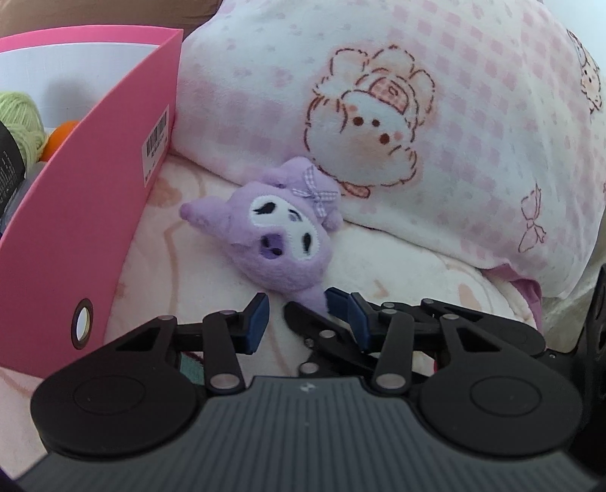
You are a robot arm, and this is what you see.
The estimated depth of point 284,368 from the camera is 0.15 m.
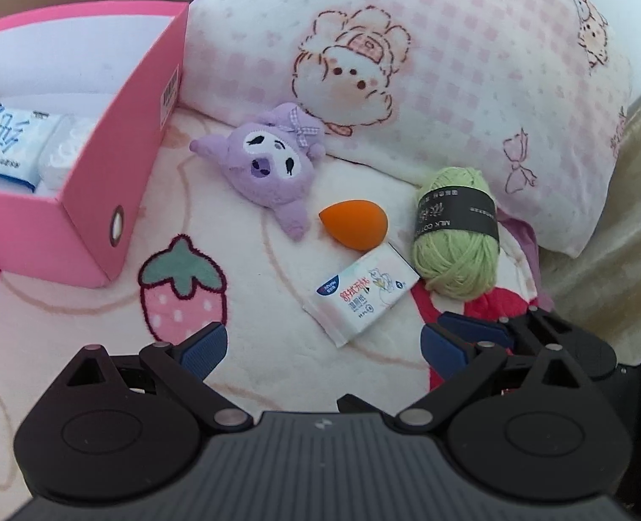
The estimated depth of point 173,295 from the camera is 0.19 m.
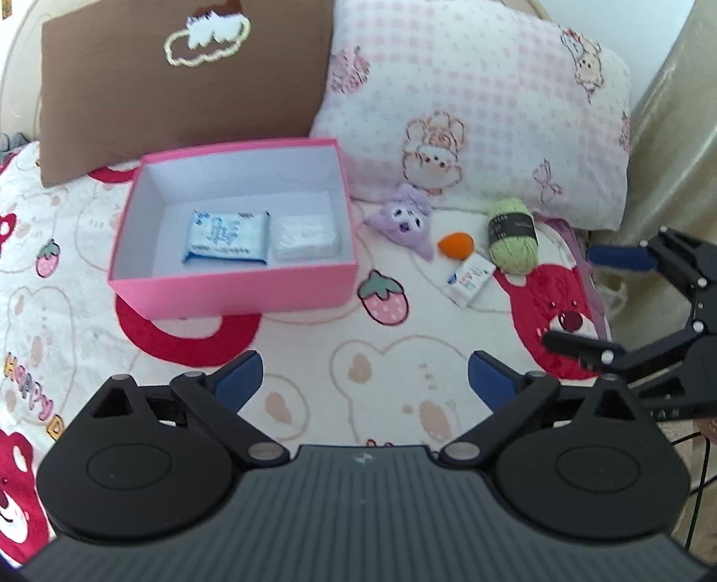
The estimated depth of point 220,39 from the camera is 0.37 m.
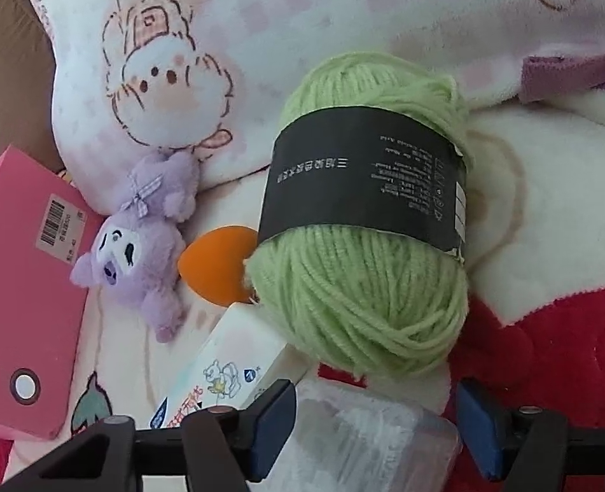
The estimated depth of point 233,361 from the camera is 0.19 m.
